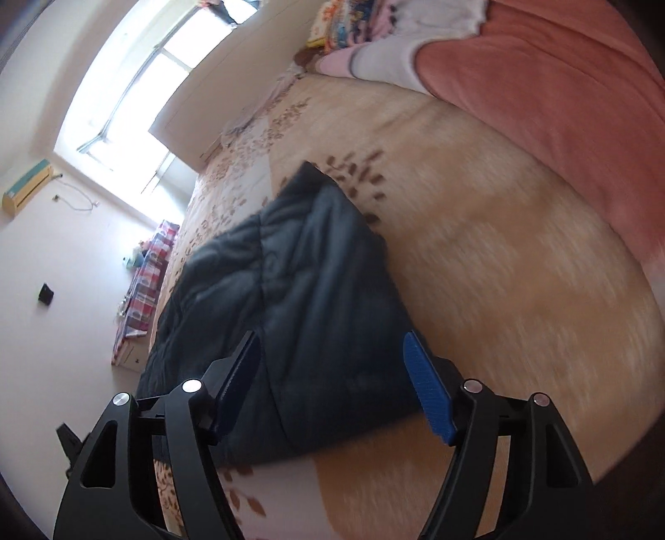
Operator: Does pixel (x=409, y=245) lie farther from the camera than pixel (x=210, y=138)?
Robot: No.
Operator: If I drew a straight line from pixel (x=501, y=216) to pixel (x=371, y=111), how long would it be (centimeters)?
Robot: 33.5
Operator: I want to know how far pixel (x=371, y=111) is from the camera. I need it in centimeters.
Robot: 39.3
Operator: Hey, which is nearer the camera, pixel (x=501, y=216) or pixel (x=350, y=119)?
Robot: pixel (x=501, y=216)
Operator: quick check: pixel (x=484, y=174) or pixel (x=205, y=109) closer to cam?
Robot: pixel (x=484, y=174)
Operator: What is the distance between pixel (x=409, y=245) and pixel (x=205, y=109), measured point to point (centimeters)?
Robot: 183.1
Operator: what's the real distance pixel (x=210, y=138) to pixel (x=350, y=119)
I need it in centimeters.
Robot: 155.5
